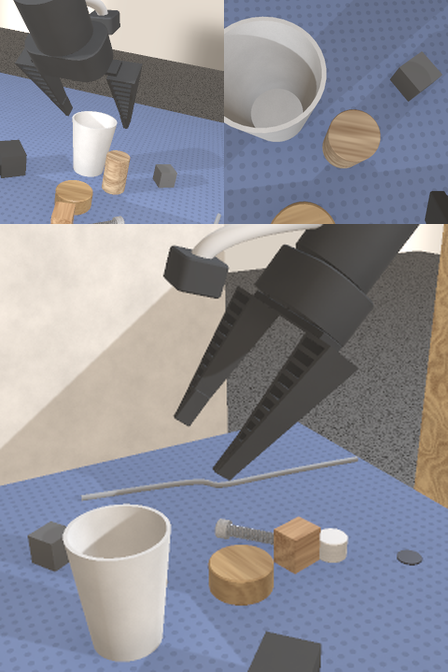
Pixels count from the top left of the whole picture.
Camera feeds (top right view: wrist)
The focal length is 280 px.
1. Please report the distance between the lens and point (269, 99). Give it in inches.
Around 10.2 inches.
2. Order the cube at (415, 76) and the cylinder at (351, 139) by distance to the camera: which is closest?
The cylinder.
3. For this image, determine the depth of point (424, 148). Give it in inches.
Around 10.6 inches.
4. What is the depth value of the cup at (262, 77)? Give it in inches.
Around 9.4 inches.
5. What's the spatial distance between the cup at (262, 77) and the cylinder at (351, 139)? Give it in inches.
Around 3.8 inches.
